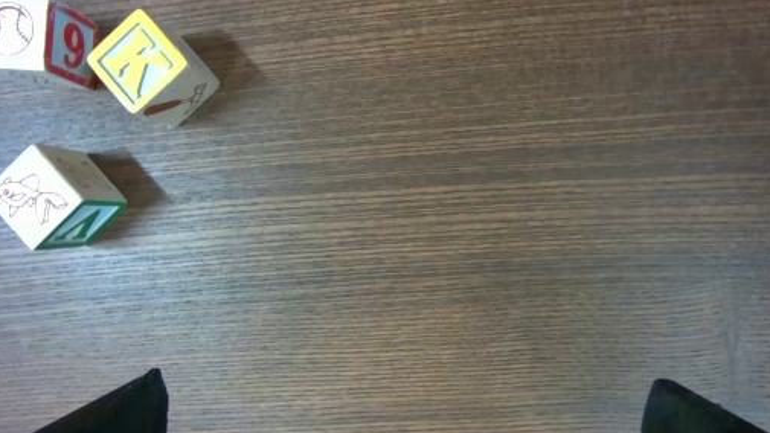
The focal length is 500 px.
Prompt: Give me the side offset to the cream cube at 32,37, measured from the fingertips. Tell me briefly.
Response: Should be 14.6 centimeters to the left.

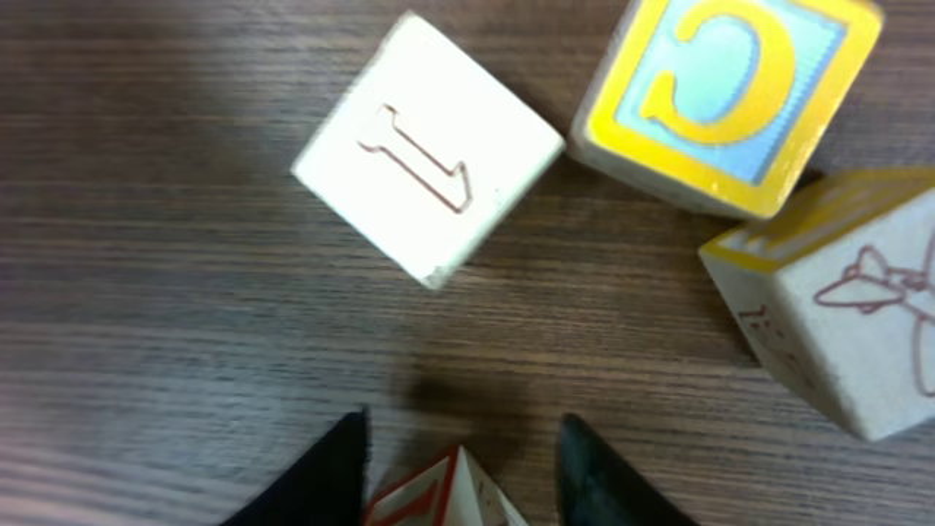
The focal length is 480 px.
Prompt: Give me the side offset to the white cube at 430,151, measured from the fingertips. Tell me briefly.
Response: Should be 0.5 centimeters to the left.

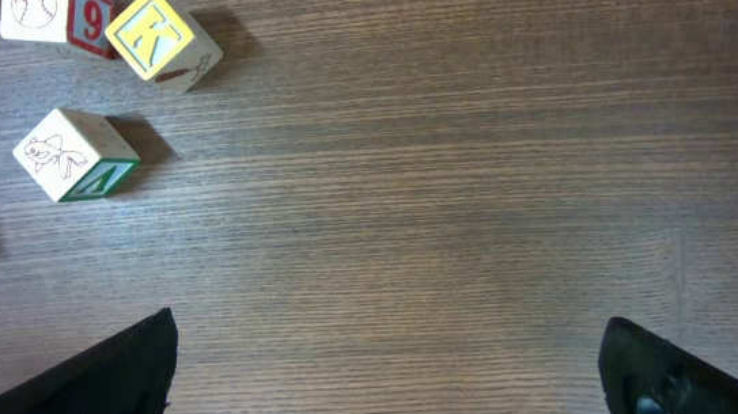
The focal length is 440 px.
Prompt: Give me the side offset to the neighbour cube at 56,12, measured from the fingertips. Tell me briefly.
Response: Should be 14.5 centimeters to the left.

